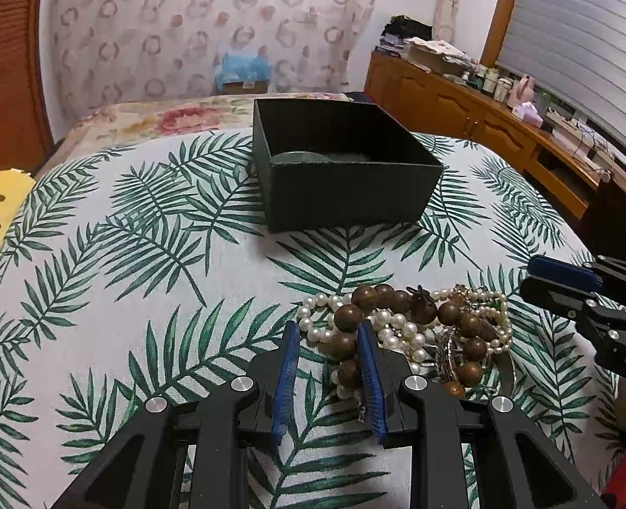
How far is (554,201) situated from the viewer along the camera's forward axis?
93.2cm

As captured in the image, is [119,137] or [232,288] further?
[119,137]

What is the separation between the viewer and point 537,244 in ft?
0.805

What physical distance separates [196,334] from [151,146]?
0.762 feet

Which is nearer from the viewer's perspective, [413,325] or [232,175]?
[413,325]

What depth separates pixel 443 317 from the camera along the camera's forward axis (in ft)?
0.466

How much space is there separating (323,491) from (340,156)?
287mm

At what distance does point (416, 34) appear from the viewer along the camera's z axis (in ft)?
5.018

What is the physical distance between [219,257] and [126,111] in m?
1.277

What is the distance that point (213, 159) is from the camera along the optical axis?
10.19 inches

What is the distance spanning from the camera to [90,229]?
18.1 cm

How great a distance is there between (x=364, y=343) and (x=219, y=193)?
0.176 meters

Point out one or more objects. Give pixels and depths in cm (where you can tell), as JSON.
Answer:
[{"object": "black box", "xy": [344, 174], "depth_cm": 17.5}, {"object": "palm-leaf cloth", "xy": [153, 267], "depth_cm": 16.8}, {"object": "wooden sideboard", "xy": [493, 127], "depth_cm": 111.8}, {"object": "bangle", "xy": [302, 159]}]

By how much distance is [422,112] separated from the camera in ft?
5.107

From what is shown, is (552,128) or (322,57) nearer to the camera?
(552,128)

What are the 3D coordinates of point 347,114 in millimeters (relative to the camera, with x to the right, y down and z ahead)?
(33, -143, 266)

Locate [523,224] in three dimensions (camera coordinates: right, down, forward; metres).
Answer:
(0.241, -0.036, 0.265)

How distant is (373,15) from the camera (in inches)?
62.60
